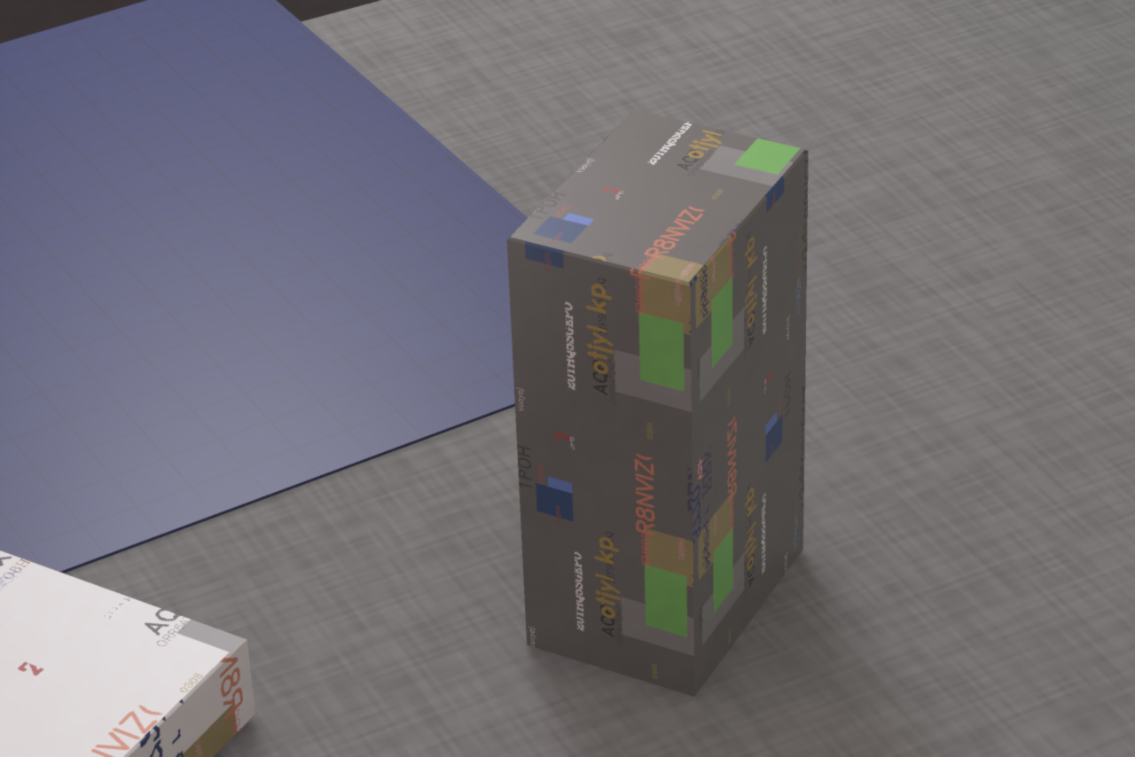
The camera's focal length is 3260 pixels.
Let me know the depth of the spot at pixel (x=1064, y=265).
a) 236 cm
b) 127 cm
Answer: b
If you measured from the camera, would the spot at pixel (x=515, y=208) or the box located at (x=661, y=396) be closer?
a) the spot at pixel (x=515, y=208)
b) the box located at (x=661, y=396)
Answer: b
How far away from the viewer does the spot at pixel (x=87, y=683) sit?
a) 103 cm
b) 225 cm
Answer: a
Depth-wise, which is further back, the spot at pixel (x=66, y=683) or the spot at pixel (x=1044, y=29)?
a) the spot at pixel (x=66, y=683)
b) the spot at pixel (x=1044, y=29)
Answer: b
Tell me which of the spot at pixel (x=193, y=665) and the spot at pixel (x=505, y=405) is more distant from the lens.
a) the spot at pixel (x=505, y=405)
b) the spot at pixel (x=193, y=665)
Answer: a
